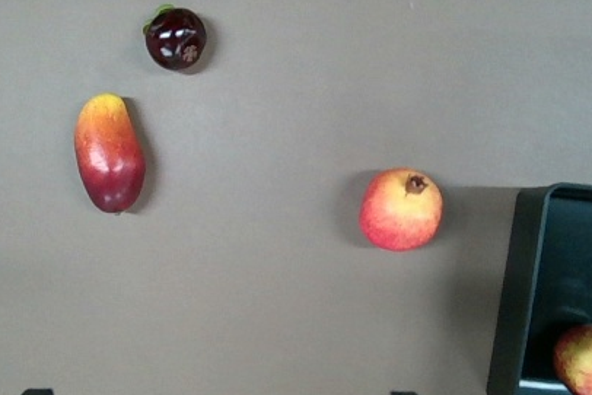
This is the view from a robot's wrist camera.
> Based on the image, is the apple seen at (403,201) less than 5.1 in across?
yes
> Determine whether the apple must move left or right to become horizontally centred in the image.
left
